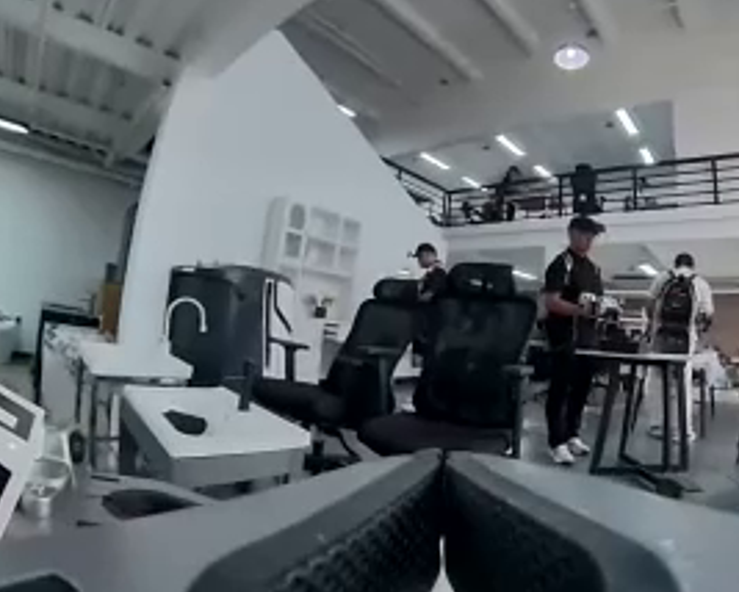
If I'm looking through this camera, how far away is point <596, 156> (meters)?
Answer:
8.35 m
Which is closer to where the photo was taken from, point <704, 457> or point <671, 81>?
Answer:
point <704, 457>
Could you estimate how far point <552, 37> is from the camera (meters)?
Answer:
6.42 m
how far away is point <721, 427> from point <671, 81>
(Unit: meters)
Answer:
5.51 m
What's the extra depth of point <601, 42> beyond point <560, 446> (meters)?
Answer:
3.27 m
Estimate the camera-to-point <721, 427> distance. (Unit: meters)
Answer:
3.29 m
